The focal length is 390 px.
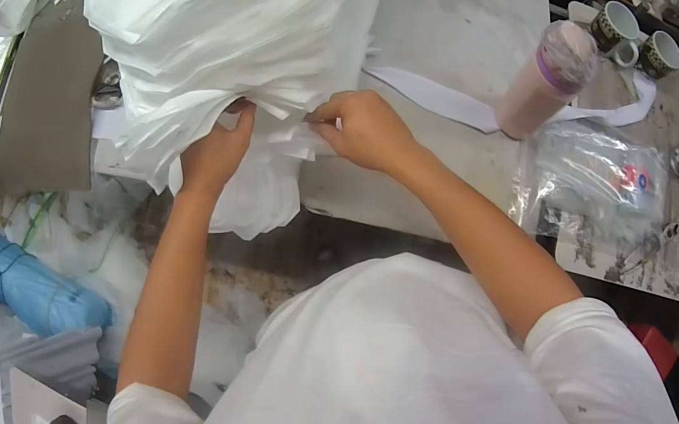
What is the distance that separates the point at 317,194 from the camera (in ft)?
2.10

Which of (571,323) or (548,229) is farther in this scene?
(548,229)

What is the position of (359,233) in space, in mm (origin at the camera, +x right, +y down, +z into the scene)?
(77, 86, 1526)

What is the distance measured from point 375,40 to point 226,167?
0.39 m

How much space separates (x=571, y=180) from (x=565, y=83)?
0.750 ft

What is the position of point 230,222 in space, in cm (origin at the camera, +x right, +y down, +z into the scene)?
(-16.4, 1.5, 57.1)

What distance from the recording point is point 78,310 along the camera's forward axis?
1.36 metres

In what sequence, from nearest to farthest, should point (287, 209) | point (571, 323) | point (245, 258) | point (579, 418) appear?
point (579, 418) → point (571, 323) → point (287, 209) → point (245, 258)

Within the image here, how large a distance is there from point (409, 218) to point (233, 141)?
32.6 cm

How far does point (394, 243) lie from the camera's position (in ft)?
5.25

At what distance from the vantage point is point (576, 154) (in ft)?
1.87

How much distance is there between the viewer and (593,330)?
277mm

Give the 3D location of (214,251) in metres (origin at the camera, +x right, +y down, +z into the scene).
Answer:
(-0.499, 0.154, 1.489)

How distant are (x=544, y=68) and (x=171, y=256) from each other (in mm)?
481

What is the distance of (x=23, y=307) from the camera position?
1.31m

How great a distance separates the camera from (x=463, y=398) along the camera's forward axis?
231 millimetres

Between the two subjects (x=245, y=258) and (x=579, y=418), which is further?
(x=245, y=258)

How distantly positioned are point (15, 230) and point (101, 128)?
1545 mm

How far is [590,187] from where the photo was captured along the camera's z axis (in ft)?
1.83

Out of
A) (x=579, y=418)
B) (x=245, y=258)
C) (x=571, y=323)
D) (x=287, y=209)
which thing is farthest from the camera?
(x=245, y=258)

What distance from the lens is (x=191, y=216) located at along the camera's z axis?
1.292 feet

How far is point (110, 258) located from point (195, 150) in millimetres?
1421
